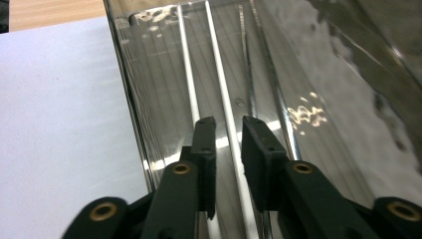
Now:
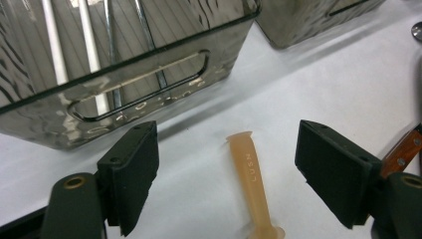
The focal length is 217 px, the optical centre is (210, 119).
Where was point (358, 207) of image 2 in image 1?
on the gripper
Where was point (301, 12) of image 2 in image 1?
out of view
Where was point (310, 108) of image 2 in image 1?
out of view
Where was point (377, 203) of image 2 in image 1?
on the gripper
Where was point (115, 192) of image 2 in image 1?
on the gripper
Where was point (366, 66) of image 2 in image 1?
out of view
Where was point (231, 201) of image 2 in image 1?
out of view
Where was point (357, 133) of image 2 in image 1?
out of view
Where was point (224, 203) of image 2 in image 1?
out of view
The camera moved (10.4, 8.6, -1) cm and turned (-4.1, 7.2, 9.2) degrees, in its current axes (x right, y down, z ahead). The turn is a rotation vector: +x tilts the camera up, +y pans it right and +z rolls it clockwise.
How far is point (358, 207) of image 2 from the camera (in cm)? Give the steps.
Match in image 1: it moves with the camera, so can't triangulate
Depth ≈ 6.9 cm
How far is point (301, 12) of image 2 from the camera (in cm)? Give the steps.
Match in image 1: out of view, so can't triangulate
Depth ≈ 16.3 cm
